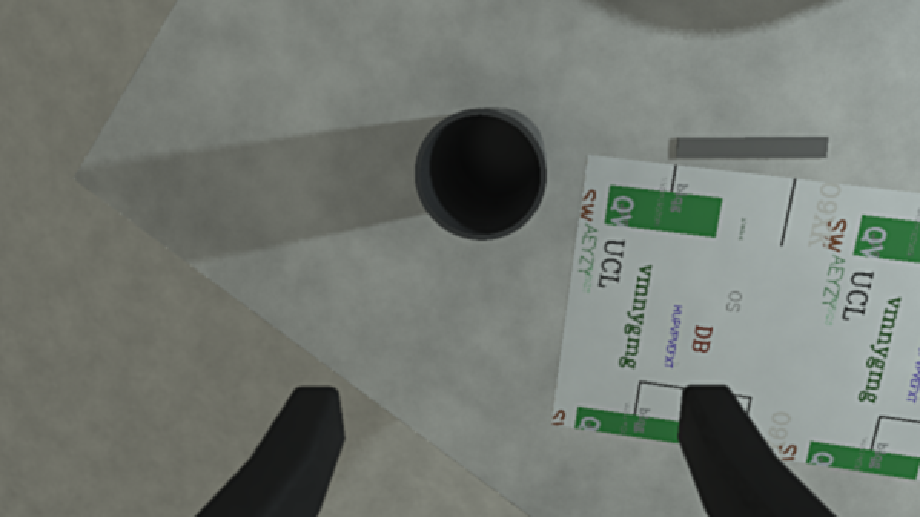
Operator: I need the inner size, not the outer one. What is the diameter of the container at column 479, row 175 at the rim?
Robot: 6.4 cm
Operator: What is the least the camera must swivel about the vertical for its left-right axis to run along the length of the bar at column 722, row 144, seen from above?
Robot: 1 degree
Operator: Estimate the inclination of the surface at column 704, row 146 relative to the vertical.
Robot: 88 degrees
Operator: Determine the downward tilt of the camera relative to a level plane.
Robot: 72 degrees
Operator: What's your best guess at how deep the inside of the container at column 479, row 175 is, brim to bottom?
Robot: 11.7 cm
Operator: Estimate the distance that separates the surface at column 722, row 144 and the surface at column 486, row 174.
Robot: 16.4 cm
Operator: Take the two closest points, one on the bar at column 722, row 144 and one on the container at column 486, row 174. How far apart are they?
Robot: 9.1 cm
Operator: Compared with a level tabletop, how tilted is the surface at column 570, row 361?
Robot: 0 degrees
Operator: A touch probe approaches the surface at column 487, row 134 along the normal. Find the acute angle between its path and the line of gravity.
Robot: 0 degrees
